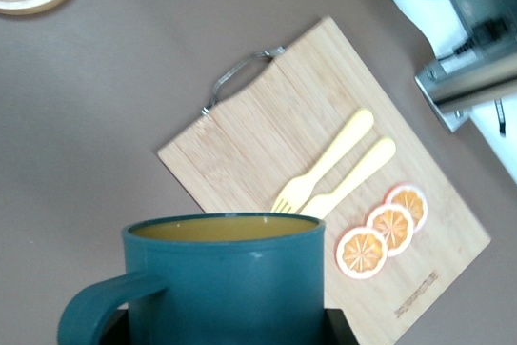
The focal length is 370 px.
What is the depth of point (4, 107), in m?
0.343
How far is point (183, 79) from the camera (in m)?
0.380
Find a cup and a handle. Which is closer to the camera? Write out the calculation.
Cup: pixel (222, 289), depth ≈ 11.1 cm
Handle: pixel (359, 123), depth ≈ 39.7 cm
Depths: 11.1 < 39.7
Closer to the camera: cup
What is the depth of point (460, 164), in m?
0.452
